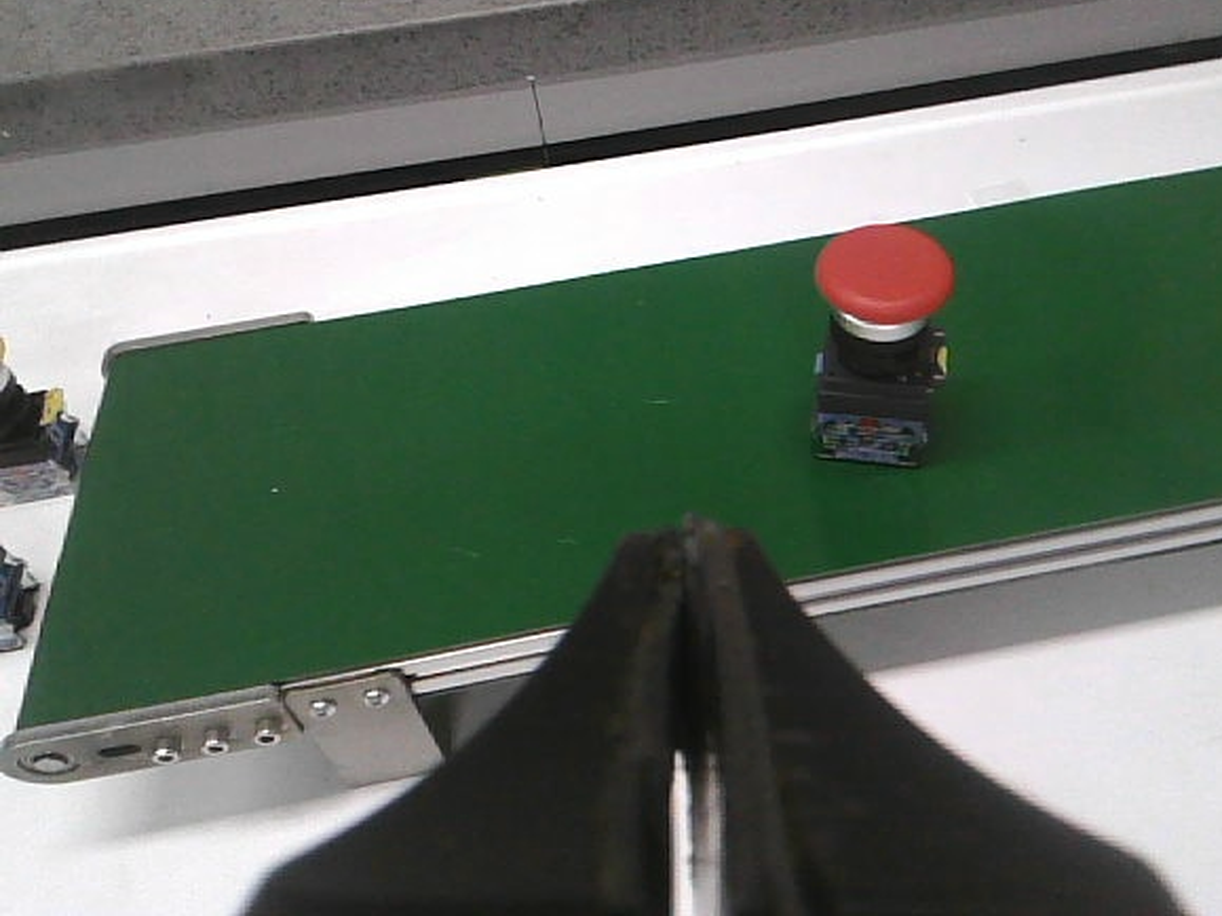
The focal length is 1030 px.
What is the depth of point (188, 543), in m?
0.335
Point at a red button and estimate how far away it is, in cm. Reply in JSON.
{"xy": [883, 273], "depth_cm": 29.4}
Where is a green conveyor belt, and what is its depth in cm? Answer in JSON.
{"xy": [353, 492], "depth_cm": 34.4}
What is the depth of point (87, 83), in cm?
48.5
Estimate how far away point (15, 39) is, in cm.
50.3
